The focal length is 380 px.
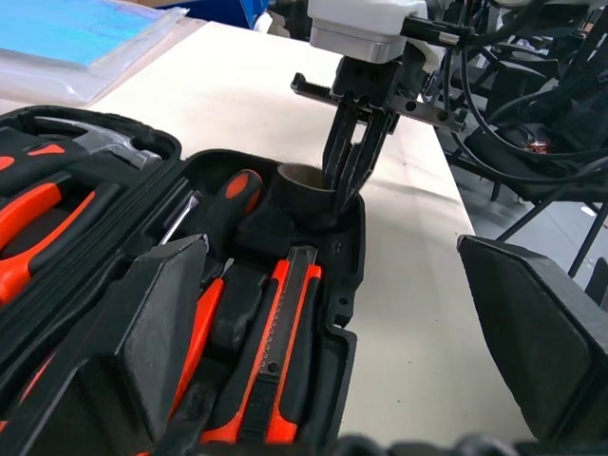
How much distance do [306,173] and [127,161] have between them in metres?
0.129

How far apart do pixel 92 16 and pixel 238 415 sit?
609 millimetres

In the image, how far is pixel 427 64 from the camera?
9.44 inches

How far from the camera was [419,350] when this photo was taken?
0.706ft

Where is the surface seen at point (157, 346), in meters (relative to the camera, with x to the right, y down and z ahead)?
(-0.027, 0.022, 0.069)

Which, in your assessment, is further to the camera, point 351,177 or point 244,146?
point 244,146

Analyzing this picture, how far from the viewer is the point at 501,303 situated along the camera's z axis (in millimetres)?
81

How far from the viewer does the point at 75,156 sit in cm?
25.3

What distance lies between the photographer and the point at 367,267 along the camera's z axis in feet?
0.851

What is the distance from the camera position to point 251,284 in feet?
0.679

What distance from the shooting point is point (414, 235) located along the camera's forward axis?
0.298m

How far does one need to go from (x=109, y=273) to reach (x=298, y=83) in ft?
0.586

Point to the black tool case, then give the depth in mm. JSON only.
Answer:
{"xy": [338, 322], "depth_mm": 199}

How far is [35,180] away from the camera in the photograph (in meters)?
0.227

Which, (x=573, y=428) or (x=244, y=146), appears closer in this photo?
(x=573, y=428)

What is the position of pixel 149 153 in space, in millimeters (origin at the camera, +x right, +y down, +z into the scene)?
(-112, -55, 274)

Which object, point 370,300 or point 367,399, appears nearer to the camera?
point 367,399

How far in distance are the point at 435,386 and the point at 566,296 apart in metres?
0.153
